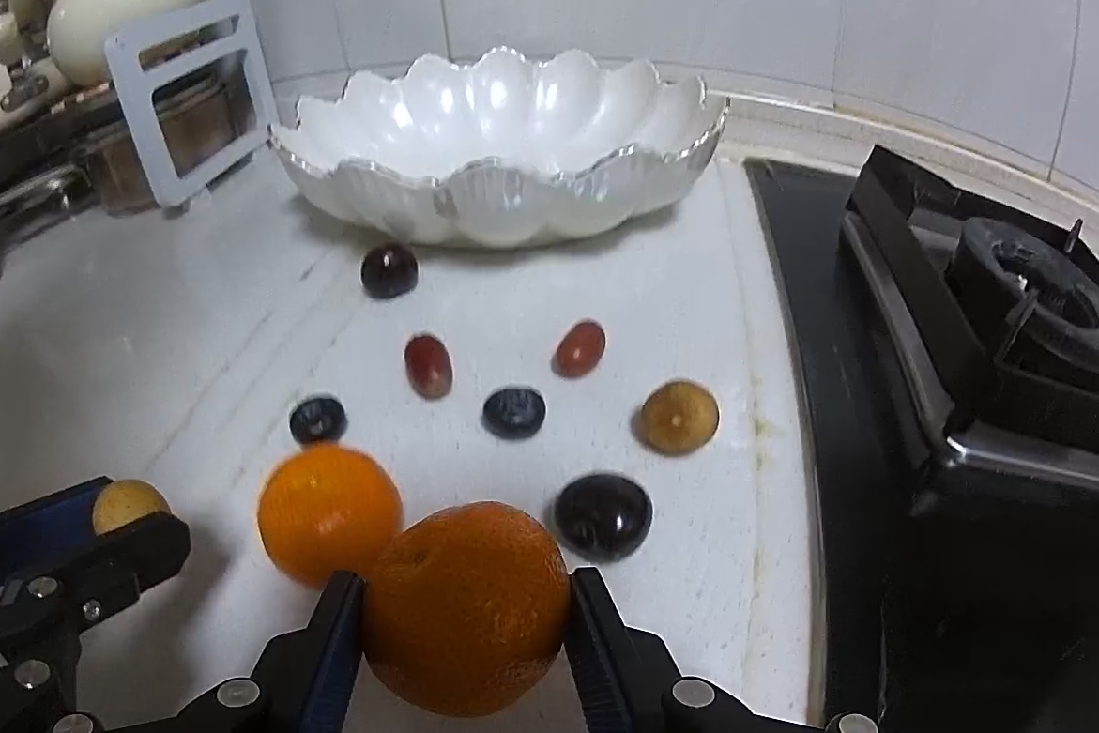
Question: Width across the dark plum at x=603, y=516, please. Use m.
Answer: Best guess: 0.029 m.

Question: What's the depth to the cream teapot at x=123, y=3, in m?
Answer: The cream teapot at x=123, y=3 sits about 0.325 m away.

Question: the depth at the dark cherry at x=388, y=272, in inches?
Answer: It's 10.8 in away.

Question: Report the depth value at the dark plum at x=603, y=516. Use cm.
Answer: Its depth is about 16.2 cm.

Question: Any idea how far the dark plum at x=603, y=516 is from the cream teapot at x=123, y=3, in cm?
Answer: Roughly 52.7 cm.

